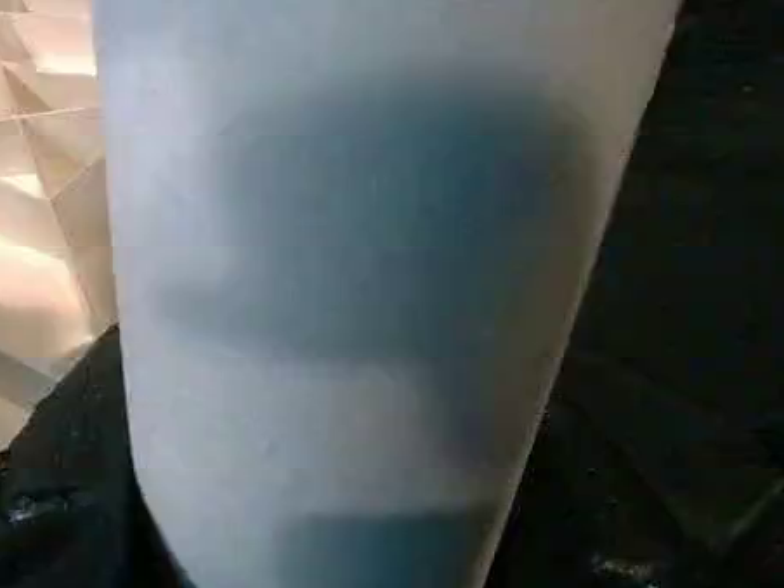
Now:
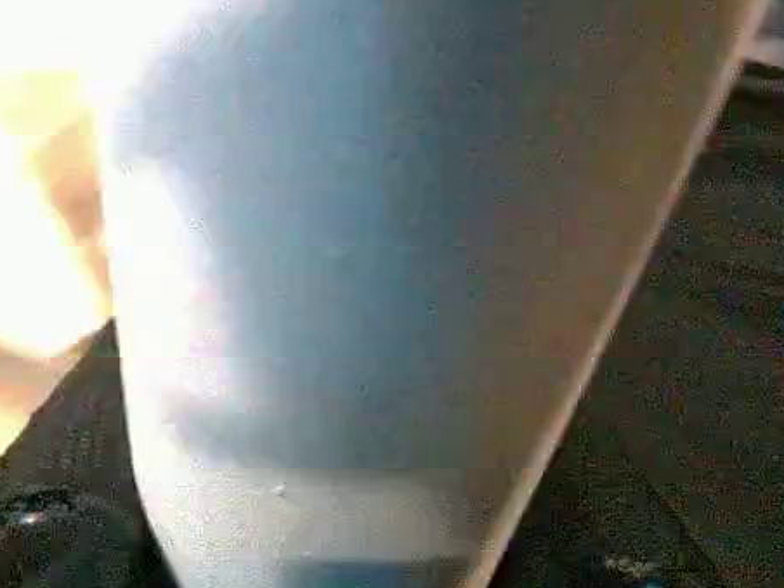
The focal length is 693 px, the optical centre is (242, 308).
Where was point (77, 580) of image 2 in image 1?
on the gripper
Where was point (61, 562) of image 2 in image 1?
on the gripper
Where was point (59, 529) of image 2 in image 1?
on the gripper
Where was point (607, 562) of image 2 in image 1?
on the gripper
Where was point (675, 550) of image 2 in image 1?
on the gripper
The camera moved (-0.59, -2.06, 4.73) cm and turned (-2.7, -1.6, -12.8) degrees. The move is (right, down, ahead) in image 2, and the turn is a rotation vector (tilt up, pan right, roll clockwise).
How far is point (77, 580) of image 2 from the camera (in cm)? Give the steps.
In image 1: it moves with the camera, so can't triangulate
Estimated depth ≈ 5.9 cm
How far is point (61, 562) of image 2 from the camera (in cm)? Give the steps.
In image 1: it moves with the camera, so can't triangulate
Estimated depth ≈ 6.0 cm
